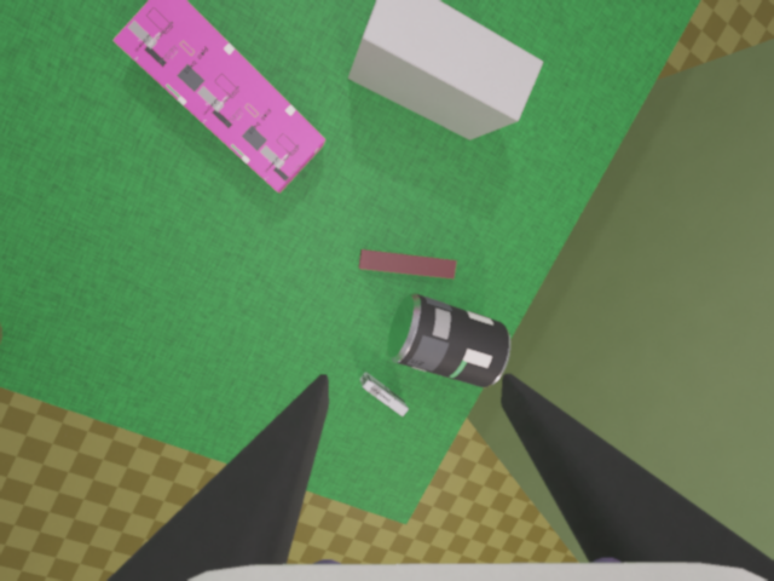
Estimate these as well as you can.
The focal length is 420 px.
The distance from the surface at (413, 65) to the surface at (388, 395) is 32 cm.
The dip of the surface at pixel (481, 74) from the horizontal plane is 0 deg.
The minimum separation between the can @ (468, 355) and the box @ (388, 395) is 3 cm.
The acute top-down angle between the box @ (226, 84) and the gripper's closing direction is 44 deg.
